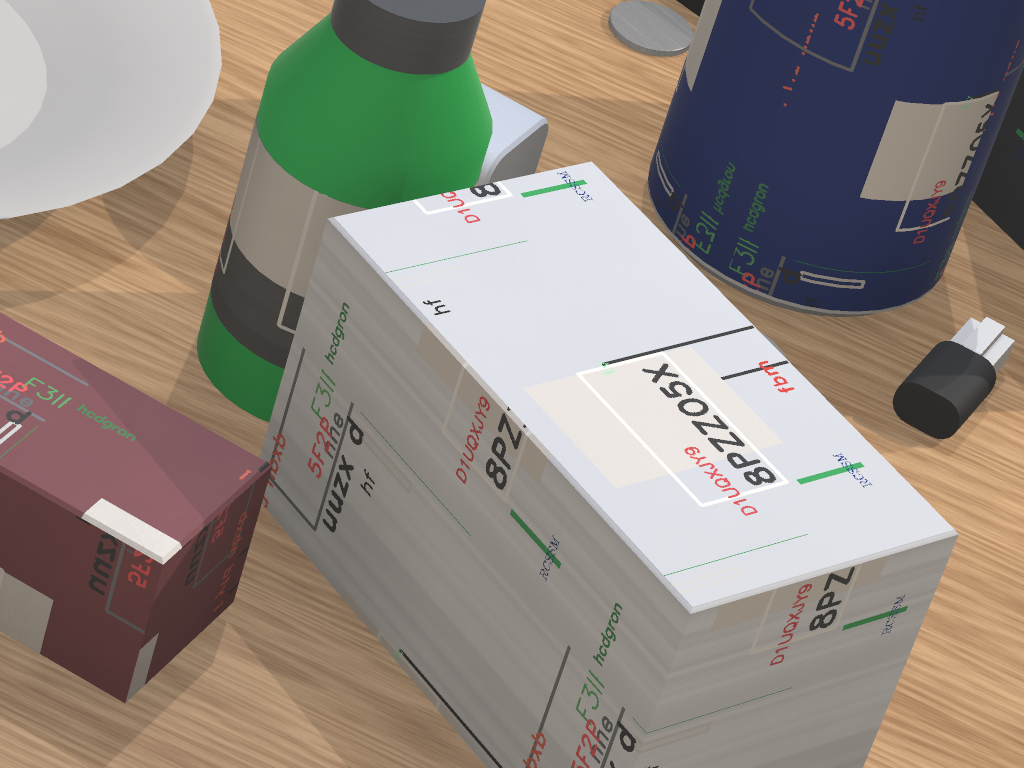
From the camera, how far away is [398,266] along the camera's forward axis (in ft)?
2.921

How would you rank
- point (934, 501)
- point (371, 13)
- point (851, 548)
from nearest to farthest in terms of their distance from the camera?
point (851, 548) → point (371, 13) → point (934, 501)

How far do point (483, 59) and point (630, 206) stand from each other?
6.87 inches

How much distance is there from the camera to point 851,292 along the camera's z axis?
3.401ft

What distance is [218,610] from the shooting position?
90.5 centimetres

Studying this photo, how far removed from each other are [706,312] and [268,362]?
103 mm

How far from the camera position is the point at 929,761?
0.929m

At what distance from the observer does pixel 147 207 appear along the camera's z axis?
1.011 metres

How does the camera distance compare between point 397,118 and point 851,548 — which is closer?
point 851,548

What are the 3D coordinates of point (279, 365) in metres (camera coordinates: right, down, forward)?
(-0.049, -0.004, 0.953)

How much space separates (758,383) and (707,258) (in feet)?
0.501

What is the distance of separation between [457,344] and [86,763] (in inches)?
4.25

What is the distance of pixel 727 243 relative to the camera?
3.395ft

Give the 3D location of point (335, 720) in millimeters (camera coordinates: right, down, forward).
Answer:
(-35, 67, 893)

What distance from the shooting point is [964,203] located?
1.041m

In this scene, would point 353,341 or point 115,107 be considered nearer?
point 353,341

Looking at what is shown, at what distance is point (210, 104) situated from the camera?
1.013m
